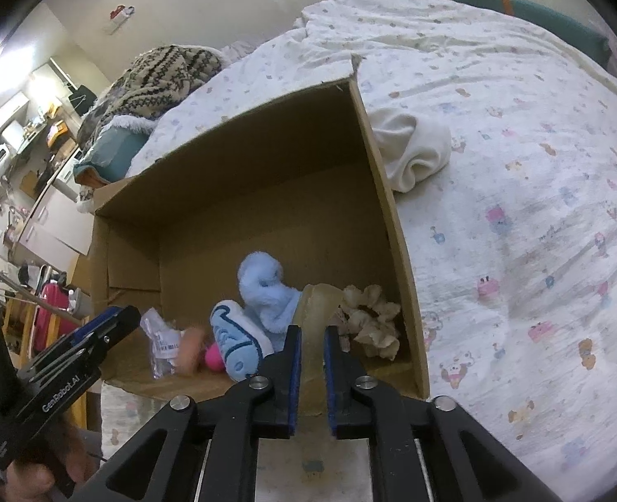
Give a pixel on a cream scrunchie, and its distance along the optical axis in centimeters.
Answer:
[370,320], 17.8 centimeters

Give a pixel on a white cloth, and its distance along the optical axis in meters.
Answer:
[412, 153], 0.209 meters

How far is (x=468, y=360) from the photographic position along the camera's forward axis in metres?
0.153

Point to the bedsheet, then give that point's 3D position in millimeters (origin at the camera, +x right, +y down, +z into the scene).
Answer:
(523, 190), at (218, -67, 185)

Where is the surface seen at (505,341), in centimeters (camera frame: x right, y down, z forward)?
(15.9, 7.0, 15.0)

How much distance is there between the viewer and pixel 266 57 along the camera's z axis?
2.299 ft

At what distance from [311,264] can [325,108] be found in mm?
130

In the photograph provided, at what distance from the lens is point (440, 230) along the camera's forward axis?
0.215m

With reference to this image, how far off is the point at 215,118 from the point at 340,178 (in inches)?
19.32

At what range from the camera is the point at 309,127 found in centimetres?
17.2

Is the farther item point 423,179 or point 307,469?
point 423,179

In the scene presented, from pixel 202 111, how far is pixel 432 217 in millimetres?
653

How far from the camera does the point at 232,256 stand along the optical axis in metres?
0.254

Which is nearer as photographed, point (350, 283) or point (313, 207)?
point (350, 283)

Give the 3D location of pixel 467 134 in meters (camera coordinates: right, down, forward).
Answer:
(0.194, -0.149, 0.246)

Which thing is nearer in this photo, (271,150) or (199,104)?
(271,150)

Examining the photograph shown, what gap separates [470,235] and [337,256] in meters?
0.126

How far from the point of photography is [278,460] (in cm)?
16.1

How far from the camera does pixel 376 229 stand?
0.689ft

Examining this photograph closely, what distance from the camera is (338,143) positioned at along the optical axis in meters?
0.195

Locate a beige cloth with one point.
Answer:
(318, 310)
